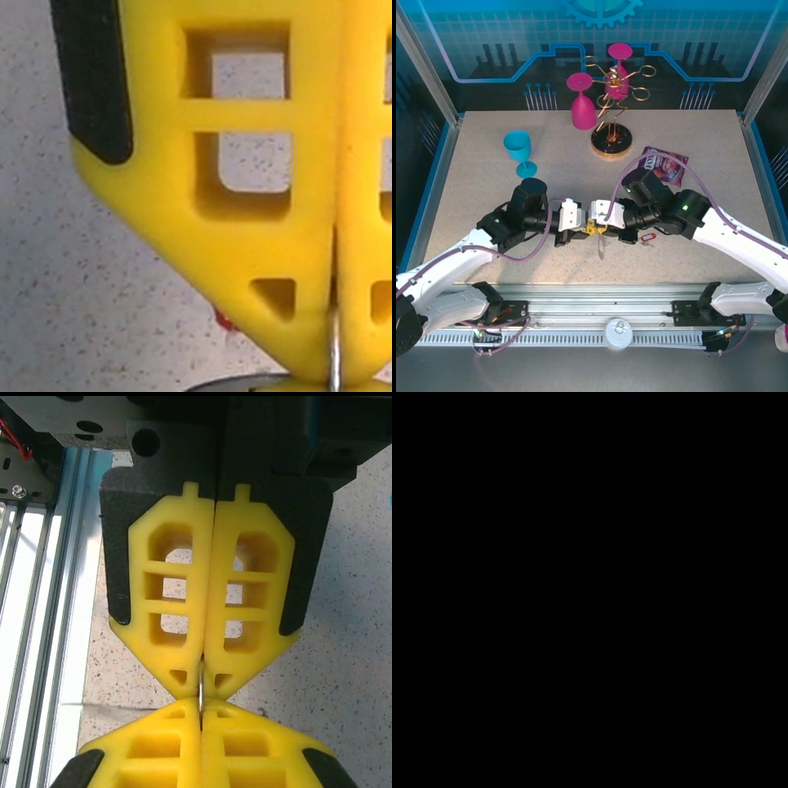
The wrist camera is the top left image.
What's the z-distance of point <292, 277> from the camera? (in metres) Somewhere near 0.077 metres.
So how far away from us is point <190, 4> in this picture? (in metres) 0.065 metres, roughly.
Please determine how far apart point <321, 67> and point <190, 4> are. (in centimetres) About 1.3 centimetres apart.
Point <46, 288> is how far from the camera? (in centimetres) 39.9 centimetres from the camera.
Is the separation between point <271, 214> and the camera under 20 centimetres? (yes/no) Yes.
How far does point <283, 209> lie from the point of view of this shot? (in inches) 3.0 inches.
